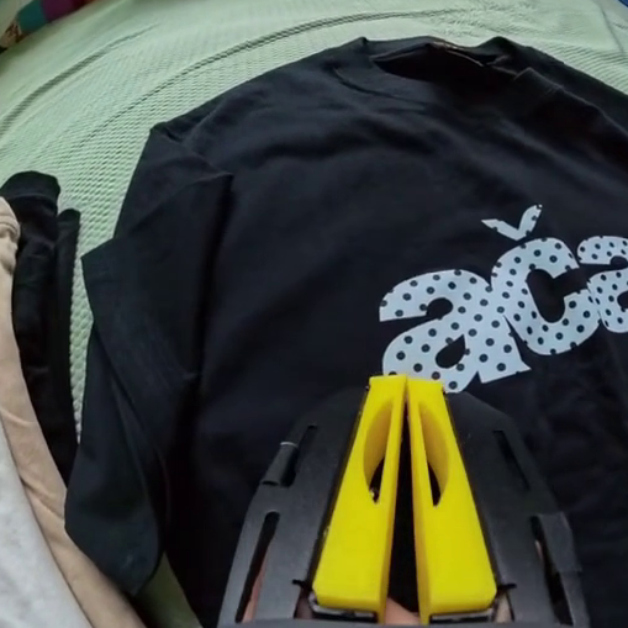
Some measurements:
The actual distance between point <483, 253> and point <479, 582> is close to 8.3 inches.
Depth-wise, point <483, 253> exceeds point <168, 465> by 2.1 inches.
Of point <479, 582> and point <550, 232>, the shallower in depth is point <479, 582>.
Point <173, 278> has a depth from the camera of 8.7 inches.
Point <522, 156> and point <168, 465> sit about 13.0 inches from each other.
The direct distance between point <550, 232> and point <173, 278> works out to 10.3 inches.
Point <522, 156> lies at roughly 9.6 inches from the camera.
